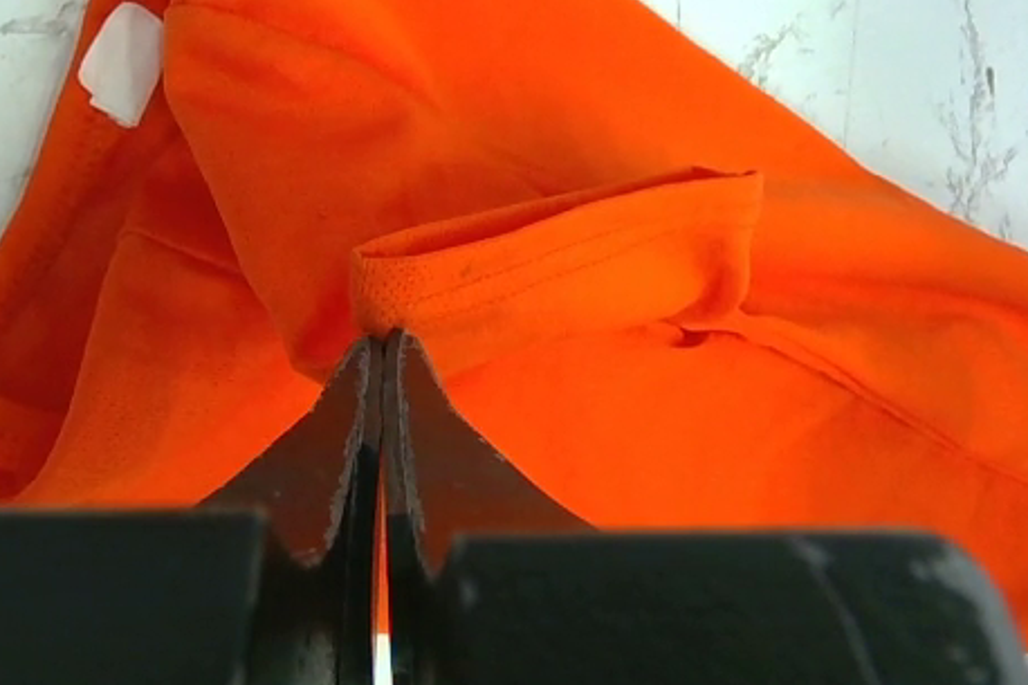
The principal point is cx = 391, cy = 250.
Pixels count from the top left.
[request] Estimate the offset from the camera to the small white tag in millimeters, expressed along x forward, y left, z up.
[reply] (209, 64, 46)
